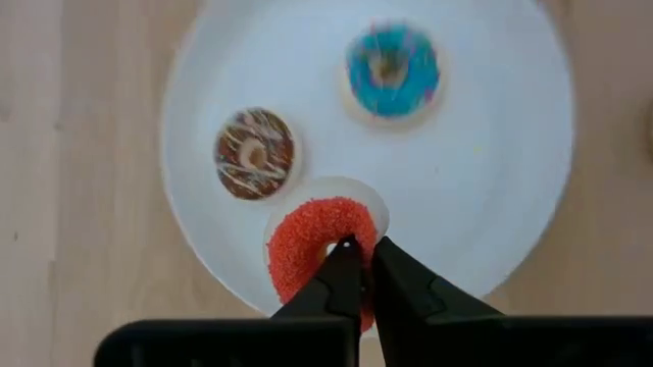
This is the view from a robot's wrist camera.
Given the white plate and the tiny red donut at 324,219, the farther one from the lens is the white plate.
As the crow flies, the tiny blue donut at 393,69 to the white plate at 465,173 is 0.06 metres.
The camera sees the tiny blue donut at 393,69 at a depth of 0.16 metres.
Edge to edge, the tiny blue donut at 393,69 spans 0.04 metres.
